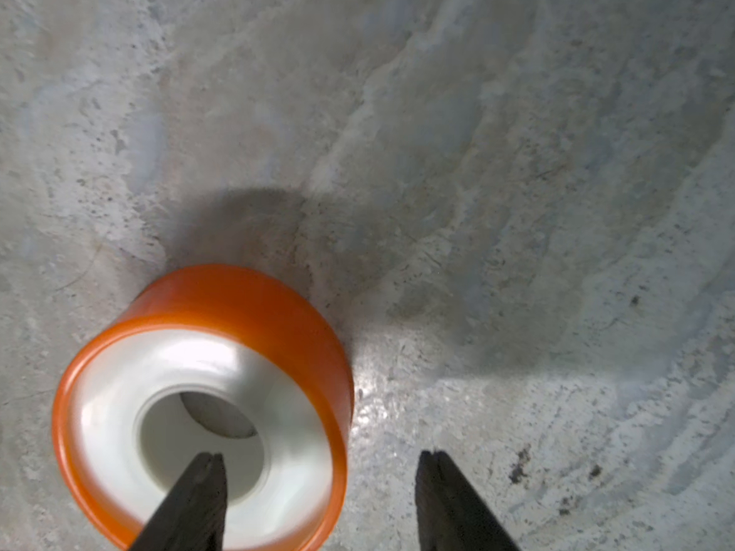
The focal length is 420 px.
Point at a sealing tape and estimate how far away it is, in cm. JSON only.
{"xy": [217, 313], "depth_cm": 9.1}
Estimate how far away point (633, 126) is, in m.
0.093
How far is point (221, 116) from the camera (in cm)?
10.1
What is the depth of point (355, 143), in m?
0.100
